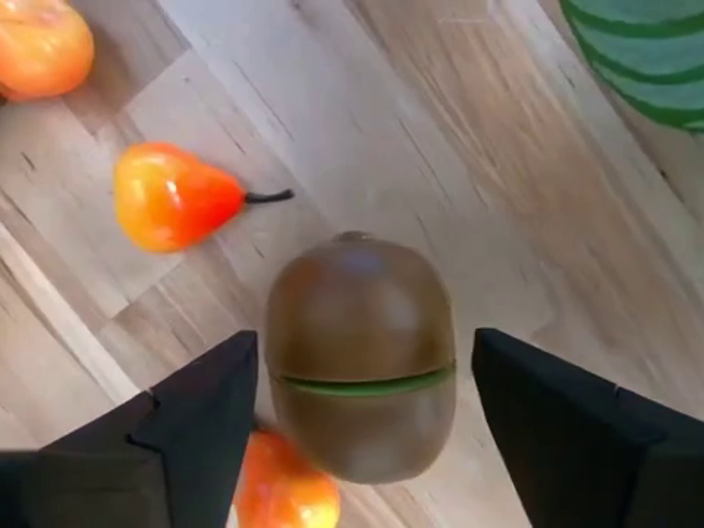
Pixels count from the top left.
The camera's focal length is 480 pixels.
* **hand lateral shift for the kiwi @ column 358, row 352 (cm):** left by 0.4
